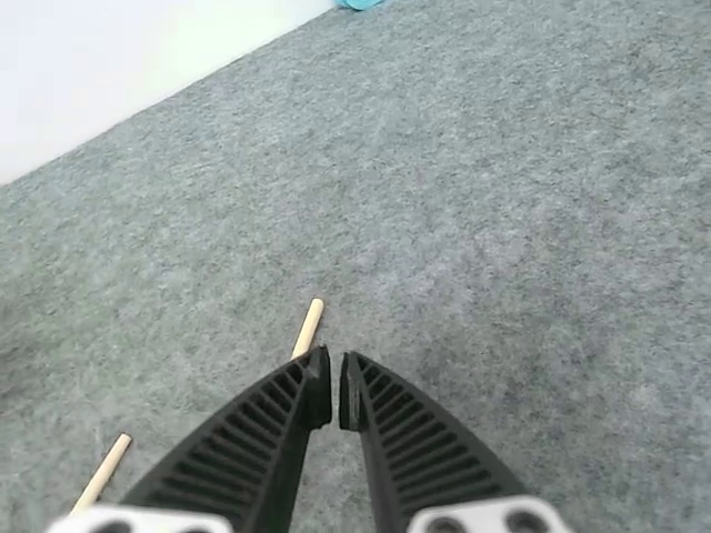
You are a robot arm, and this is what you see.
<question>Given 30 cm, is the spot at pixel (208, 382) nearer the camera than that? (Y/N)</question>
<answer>Y</answer>
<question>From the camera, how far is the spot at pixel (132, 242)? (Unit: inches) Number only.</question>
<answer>10.8</answer>
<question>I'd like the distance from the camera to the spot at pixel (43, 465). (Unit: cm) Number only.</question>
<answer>20.8</answer>
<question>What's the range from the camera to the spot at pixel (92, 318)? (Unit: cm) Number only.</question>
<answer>25.0</answer>
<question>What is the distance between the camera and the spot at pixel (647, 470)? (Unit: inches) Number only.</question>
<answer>6.1</answer>
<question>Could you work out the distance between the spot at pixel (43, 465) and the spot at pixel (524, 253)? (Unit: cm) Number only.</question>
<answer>21.6</answer>
